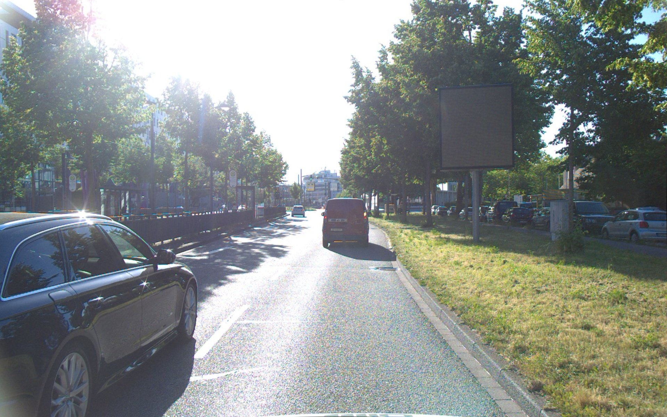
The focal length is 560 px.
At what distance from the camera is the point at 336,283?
1161 cm

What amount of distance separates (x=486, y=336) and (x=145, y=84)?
12.2 metres

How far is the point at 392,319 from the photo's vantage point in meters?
8.04

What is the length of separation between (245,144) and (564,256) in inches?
962

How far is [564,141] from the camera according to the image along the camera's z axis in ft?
51.4

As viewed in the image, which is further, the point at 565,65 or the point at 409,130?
the point at 409,130

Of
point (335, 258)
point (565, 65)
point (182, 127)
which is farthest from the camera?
point (182, 127)

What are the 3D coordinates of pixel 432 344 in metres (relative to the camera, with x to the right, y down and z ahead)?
(1.10, 1.57, 6.59)

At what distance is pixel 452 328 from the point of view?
7.37 m

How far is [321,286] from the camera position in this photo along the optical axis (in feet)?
36.6

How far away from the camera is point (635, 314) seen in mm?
6941

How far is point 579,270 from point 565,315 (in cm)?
475

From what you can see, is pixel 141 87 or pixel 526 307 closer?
pixel 526 307

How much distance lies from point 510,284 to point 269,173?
4520 cm

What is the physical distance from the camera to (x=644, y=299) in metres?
8.18

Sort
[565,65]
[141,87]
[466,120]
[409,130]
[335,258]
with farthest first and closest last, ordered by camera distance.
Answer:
[409,130], [466,120], [335,258], [141,87], [565,65]

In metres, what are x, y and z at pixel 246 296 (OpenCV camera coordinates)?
(-1.60, 1.51, 9.73)

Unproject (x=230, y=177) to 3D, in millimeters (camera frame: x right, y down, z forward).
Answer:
(-7481, -1829, 38516)

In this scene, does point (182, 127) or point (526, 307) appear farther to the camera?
point (182, 127)

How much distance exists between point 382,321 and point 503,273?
158 inches

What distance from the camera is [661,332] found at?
5.92 metres

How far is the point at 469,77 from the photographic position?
22271mm

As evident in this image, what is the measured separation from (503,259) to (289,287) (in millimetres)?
5789
